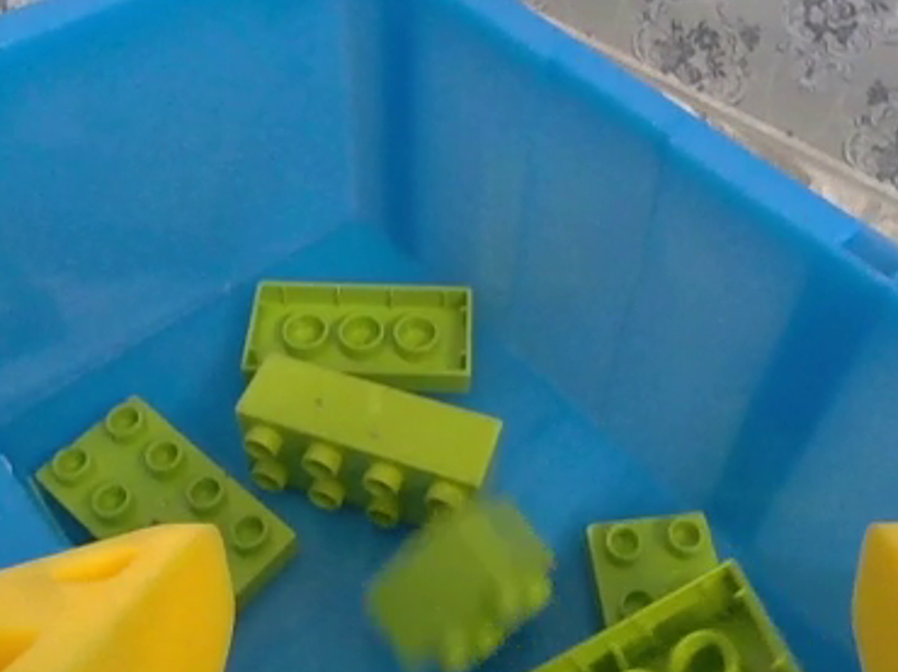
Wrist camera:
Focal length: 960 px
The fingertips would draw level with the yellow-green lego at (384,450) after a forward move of 11.4 centimeters.
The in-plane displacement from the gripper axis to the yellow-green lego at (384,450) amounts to 3.7 centimeters left and 7.7 centimeters down.
